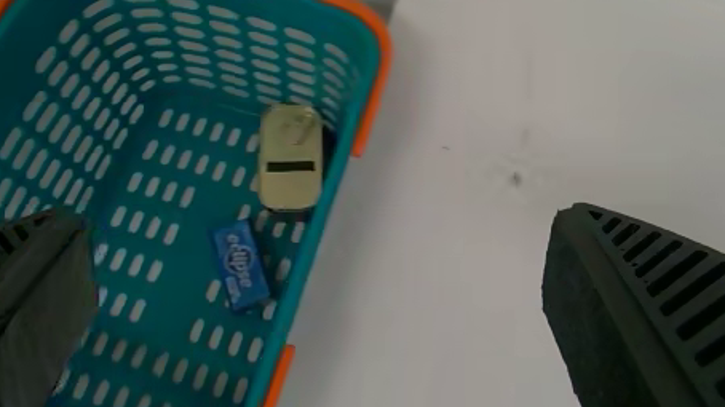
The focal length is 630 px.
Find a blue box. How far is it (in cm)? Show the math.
Location: (240, 265)
Endpoints: (228, 226), (252, 307)
Span in the image = √((252 - 228)² + (307 - 226)²) = 84 px
True span ≈ 7.6 cm
Distance = focal length × true span / span in the image = 630 × 7.6 / 84 = 57.0 cm
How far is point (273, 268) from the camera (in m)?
0.570
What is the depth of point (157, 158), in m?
0.607
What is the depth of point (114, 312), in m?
0.549
